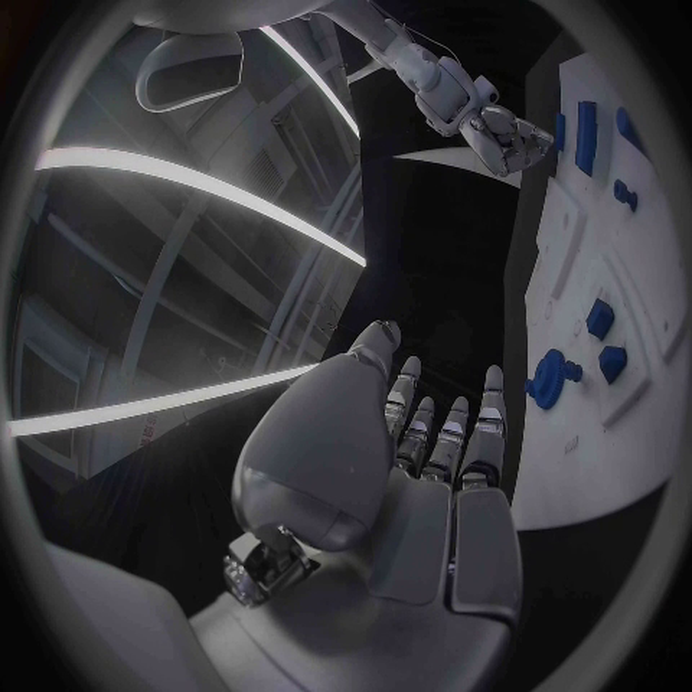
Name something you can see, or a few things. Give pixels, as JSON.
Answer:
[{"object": "board", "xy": [606, 462]}]

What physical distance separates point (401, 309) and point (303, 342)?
1926 mm

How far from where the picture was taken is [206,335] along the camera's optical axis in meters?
1.907

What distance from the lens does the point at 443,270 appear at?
1.378 metres

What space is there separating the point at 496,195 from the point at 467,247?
1.195 ft

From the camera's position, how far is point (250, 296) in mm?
2213

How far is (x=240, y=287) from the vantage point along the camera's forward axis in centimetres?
207.7

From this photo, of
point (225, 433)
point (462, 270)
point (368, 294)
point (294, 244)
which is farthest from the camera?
point (294, 244)

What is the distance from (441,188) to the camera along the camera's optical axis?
1.005m

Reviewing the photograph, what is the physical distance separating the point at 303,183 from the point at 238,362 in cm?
203.6

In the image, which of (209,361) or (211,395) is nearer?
(211,395)

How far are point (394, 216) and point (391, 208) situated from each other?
6.1 cm

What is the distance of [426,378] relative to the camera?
46.12 inches

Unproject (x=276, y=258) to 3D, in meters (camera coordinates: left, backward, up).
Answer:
(0.930, -2.332, 0.919)

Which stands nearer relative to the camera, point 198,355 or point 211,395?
point 211,395

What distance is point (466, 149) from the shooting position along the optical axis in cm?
77.1

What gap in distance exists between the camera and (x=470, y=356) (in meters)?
1.105

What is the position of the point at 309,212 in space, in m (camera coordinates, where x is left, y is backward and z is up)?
(0.521, -2.359, 1.447)
